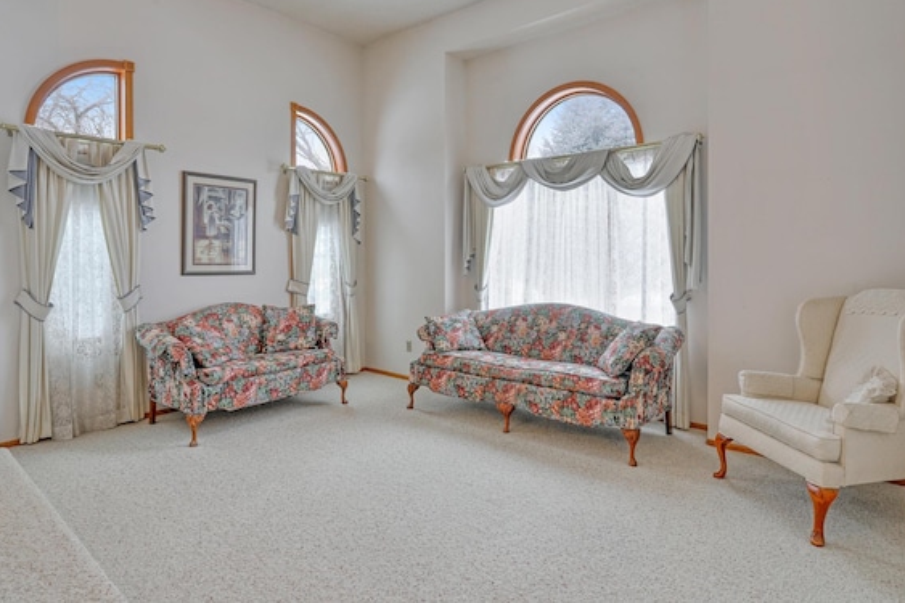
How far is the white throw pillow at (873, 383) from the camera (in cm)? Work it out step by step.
Opposite edges: (846, 397), (896, 397)
True size ≈ 24.4 cm
Apparent size = 896 - 846 = 50 px
Focal length ≈ 550 px
Depth = focal length * true size / apparent size = 550 * 24.4 / 50 = 268.4 cm
